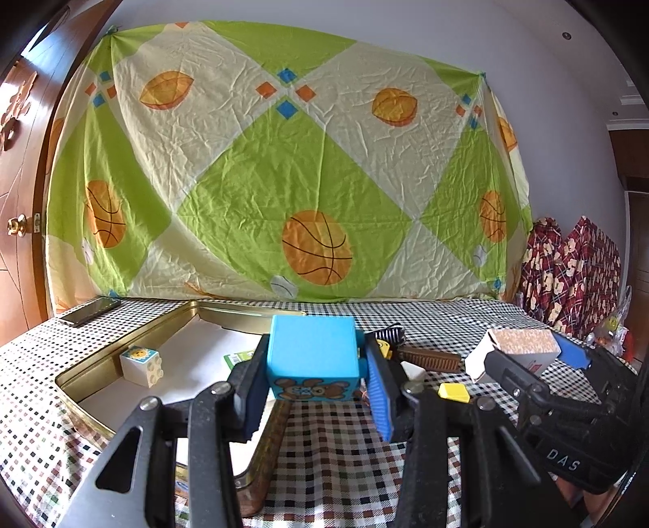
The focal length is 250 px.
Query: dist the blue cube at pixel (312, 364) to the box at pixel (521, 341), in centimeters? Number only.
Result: 15.2
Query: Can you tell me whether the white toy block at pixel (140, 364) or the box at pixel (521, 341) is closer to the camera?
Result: box
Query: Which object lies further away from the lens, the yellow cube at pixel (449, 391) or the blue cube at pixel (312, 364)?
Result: yellow cube
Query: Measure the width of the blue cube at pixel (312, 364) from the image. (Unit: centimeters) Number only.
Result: 3.7
